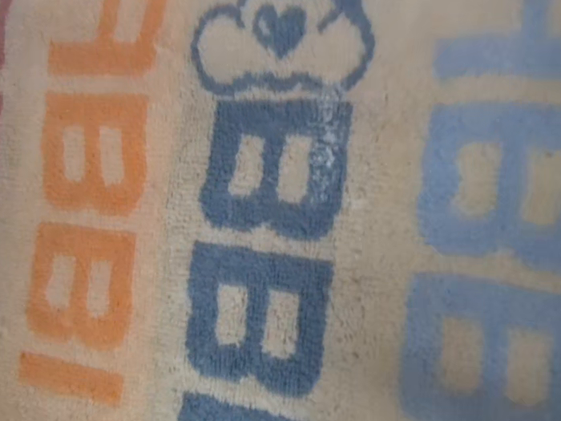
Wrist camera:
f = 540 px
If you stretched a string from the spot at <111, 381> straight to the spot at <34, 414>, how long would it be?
About 3.2 centimetres.
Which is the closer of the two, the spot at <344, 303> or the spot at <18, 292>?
The spot at <344, 303>.
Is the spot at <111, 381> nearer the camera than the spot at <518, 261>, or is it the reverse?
The spot at <518, 261>.
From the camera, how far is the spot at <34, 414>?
About 17.5 centimetres.
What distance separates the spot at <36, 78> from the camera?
About 18.9 centimetres.
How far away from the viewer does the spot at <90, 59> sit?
About 18.0 centimetres.
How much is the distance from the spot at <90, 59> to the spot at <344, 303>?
About 11.2 centimetres.
